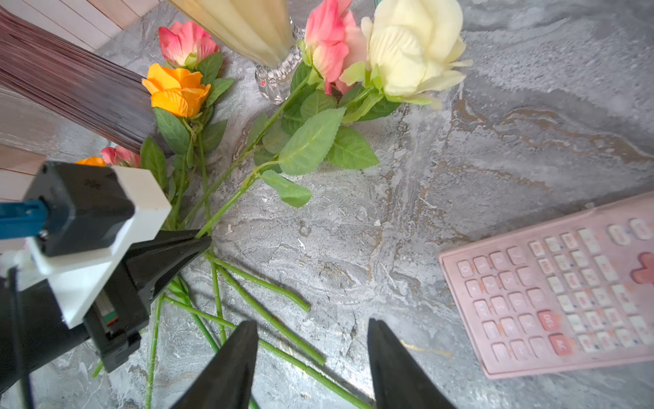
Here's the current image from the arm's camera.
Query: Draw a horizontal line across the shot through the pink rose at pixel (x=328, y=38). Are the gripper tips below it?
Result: Yes.
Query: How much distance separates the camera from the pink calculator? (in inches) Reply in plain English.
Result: From the lens, the pink calculator is about 5.9 inches away.
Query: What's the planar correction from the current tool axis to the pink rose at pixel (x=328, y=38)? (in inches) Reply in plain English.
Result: Pointing the fingers straight at the pink rose at pixel (x=328, y=38) calls for a shift of 0.4 inches to the right and 4.6 inches up.
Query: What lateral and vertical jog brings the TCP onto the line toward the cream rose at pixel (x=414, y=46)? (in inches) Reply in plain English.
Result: The horizontal and vertical correction to target the cream rose at pixel (x=414, y=46) is 2.5 inches to the right and 4.2 inches up.
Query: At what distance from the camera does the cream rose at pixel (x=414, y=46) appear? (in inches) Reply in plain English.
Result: Judging by eye, the cream rose at pixel (x=414, y=46) is 5.8 inches from the camera.
